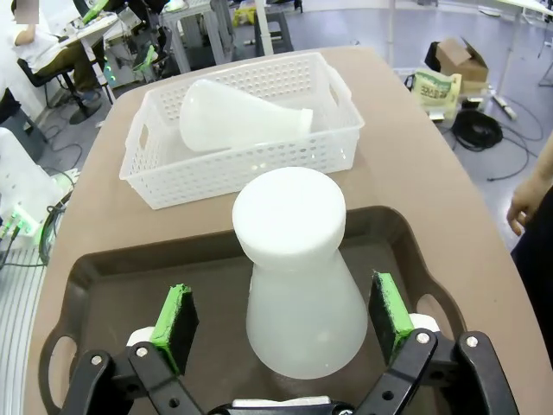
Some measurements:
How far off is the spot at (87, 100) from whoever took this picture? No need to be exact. About 2.6 metres
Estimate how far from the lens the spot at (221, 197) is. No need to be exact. About 0.4 metres
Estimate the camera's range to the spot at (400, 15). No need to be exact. About 3.0 metres
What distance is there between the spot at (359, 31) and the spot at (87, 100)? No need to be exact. About 2.9 metres
